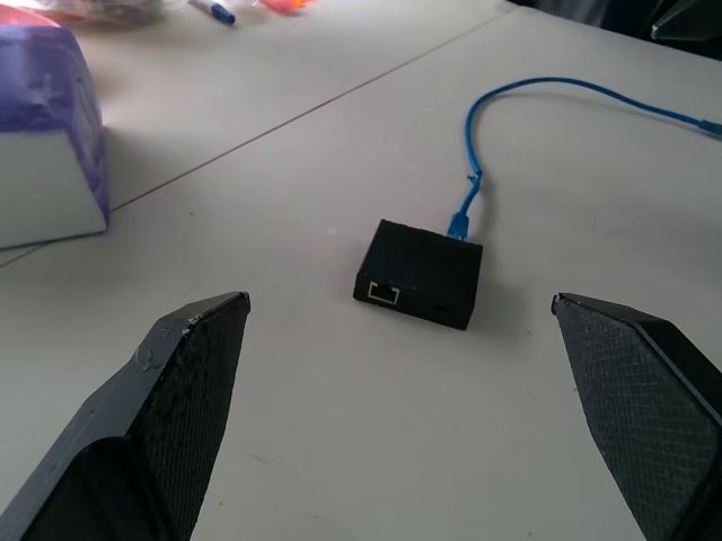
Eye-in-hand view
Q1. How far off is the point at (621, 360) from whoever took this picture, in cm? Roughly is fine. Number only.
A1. 8

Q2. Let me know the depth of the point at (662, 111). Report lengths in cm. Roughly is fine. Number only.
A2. 41

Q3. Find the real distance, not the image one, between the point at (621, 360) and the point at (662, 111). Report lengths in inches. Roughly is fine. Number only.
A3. 17

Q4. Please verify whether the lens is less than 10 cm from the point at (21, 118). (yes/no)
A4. No.

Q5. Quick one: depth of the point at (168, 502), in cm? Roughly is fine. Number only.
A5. 6

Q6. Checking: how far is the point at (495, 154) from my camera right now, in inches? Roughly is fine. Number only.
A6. 13

